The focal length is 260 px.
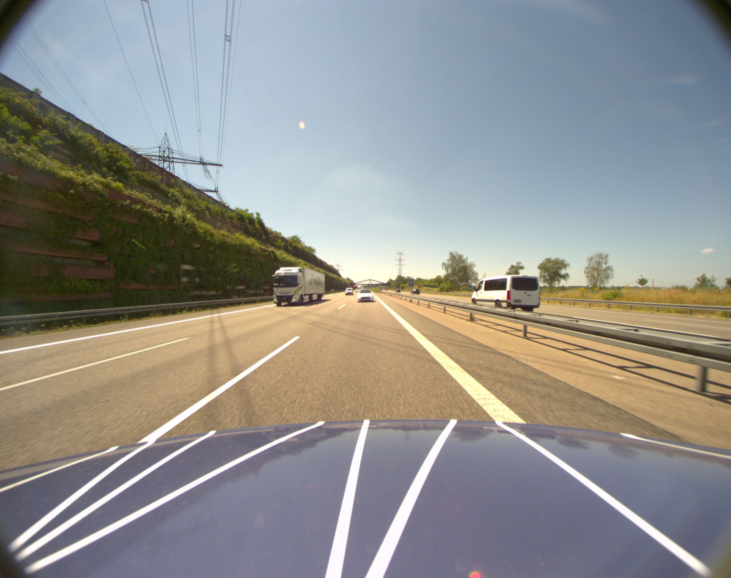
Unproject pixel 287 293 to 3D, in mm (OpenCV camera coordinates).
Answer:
(-7682, 185, 24766)

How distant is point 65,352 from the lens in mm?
7626

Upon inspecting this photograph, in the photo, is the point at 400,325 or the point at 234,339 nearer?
the point at 234,339

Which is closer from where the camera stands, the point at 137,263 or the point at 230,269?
the point at 137,263

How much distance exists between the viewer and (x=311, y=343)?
311 inches

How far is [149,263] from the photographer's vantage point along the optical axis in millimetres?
19705

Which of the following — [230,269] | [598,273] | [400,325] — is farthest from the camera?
[598,273]

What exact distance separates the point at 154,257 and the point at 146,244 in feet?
3.57

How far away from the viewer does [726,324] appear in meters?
13.5

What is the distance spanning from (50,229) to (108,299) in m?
4.61

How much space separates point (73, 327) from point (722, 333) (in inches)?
1148

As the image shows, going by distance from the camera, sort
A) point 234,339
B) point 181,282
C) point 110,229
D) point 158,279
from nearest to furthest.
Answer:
1. point 234,339
2. point 110,229
3. point 158,279
4. point 181,282

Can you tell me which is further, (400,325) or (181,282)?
(181,282)

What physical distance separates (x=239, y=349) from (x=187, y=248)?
74.0ft

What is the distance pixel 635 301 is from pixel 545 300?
2140 cm

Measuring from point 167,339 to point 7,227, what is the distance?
459 inches

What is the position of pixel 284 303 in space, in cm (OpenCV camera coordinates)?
(-801, 112, 2480)

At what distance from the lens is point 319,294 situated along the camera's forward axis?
36472mm

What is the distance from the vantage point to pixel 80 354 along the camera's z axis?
7.14m

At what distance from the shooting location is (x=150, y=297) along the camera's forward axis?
19.2 metres

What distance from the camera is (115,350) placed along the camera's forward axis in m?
7.64

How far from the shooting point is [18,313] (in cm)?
1175

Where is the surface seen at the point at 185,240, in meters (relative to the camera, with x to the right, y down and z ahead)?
(-17.21, -4.84, 24.30)
